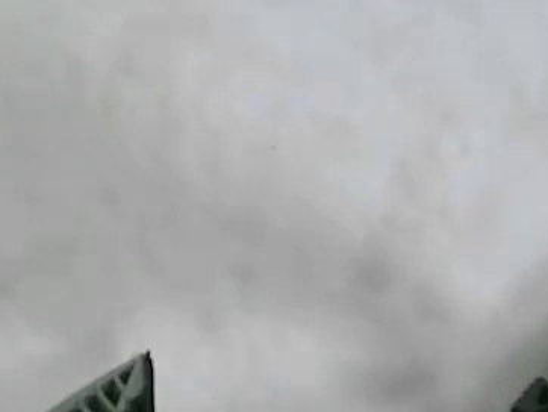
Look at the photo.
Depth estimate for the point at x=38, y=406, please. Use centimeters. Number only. 13.1
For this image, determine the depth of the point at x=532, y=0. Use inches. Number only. 4.6
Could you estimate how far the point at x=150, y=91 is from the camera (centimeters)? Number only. 11.6
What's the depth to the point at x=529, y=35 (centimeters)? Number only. 11.9
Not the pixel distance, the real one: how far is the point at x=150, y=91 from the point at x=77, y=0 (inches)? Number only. 0.7
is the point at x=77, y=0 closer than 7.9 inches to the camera yes
